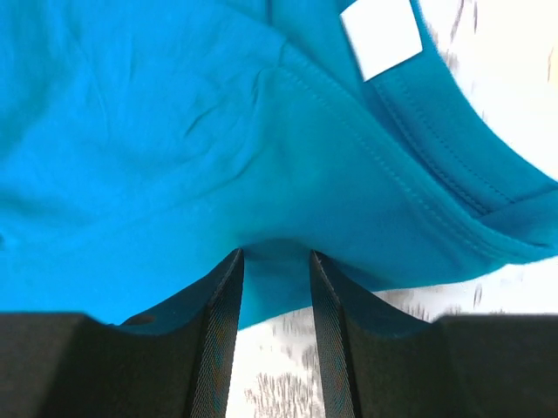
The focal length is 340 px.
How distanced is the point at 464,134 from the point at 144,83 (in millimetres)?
134

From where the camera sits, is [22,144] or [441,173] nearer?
[441,173]

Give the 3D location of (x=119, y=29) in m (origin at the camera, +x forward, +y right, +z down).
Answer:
(0.151, -0.071, -0.082)

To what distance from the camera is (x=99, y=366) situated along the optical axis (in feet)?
0.13

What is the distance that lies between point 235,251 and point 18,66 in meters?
0.15

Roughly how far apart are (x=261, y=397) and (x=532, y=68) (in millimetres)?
192

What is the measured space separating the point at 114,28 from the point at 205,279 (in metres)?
0.12

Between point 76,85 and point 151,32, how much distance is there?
5.0 centimetres

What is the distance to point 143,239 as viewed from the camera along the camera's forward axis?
0.18 m

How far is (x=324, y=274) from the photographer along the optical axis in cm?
11.1

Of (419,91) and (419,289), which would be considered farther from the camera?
(419,289)

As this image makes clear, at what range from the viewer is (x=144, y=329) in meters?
0.07

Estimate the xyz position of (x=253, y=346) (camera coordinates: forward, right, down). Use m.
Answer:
(0.179, -0.014, 0.070)

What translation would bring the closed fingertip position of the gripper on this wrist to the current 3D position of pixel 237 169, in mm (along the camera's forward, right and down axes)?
(1, -17, -38)

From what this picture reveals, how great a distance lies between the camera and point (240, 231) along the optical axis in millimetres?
159

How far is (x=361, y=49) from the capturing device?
124mm

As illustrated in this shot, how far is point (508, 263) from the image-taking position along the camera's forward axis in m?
0.12

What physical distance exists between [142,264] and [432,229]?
0.470 ft

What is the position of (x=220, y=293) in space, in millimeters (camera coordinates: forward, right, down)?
(95, -16, 22)

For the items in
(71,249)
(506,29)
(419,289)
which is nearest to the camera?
(506,29)

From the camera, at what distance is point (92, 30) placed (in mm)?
155

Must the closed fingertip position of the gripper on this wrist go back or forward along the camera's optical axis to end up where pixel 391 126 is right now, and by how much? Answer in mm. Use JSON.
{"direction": "back", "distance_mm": 22}

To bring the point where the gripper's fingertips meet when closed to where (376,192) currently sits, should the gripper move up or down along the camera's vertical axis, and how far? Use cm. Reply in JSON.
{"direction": "up", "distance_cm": 2.7}

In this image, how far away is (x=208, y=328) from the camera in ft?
0.25

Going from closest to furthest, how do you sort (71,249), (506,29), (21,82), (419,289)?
1. (506,29)
2. (419,289)
3. (21,82)
4. (71,249)

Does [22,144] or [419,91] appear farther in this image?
[22,144]

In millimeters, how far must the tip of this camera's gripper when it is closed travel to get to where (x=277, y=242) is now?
9
